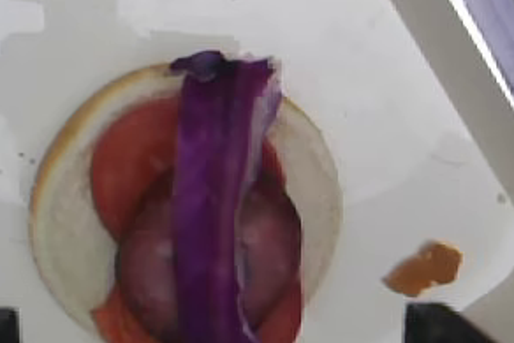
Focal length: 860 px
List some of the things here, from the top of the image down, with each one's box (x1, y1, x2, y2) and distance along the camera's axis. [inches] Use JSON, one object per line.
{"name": "bread bun", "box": [28, 65, 341, 332], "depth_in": 9.9}
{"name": "tomato slice", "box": [90, 95, 283, 241], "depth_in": 9.4}

